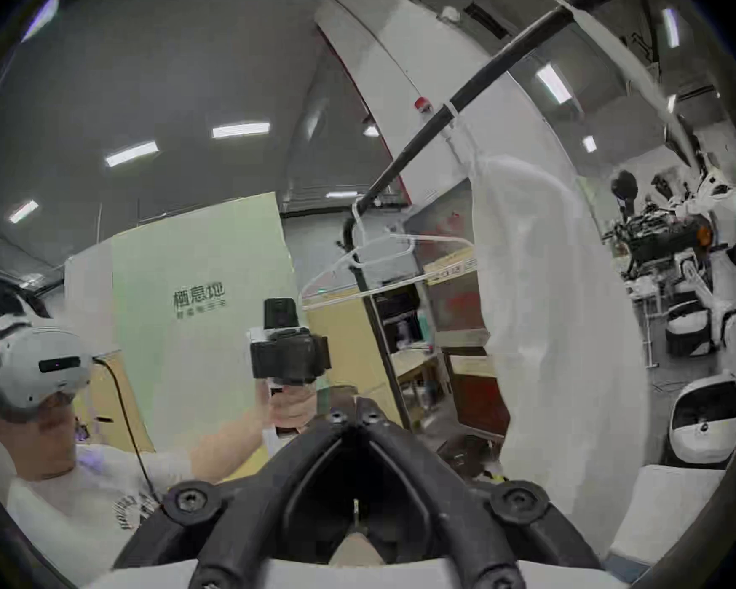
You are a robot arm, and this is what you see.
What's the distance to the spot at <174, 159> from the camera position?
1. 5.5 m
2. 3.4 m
2
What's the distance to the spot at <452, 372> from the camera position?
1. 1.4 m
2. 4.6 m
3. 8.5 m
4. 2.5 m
1
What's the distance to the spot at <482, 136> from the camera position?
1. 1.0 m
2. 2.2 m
1
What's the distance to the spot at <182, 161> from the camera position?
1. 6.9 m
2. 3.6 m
2
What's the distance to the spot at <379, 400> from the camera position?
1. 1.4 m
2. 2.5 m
1
